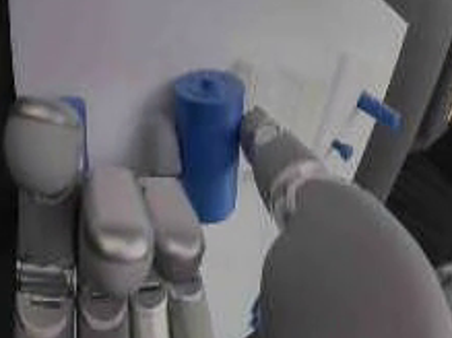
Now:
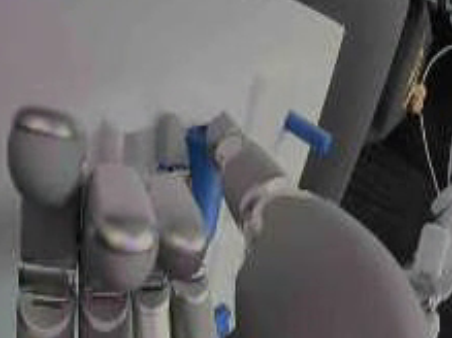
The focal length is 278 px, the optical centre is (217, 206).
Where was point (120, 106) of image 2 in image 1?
[250, 40]
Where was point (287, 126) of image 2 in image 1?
[360, 103]
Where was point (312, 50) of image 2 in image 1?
[383, 35]
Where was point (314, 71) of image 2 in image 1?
[383, 55]
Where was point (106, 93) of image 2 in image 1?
[242, 25]
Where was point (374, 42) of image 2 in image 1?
[429, 41]
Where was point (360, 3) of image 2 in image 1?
[420, 0]
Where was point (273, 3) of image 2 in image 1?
out of view
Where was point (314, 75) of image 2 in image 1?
[383, 59]
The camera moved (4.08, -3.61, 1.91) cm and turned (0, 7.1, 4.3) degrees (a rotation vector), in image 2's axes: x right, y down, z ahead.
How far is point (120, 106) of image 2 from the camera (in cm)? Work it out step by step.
Same point in image 1: (250, 40)
Lens distortion: too large to triangulate
Depth: about 12.5 cm
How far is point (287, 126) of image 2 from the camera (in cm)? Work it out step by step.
Same point in image 1: (360, 103)
Lens distortion: too large to triangulate
Depth: about 24.0 cm
